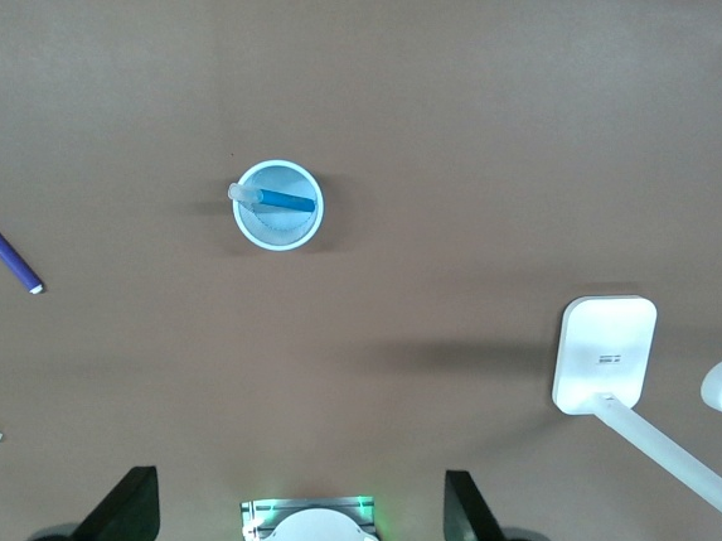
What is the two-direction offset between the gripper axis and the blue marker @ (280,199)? left 5 centimeters / up 13 centimeters
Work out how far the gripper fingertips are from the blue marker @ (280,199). 40 centimeters
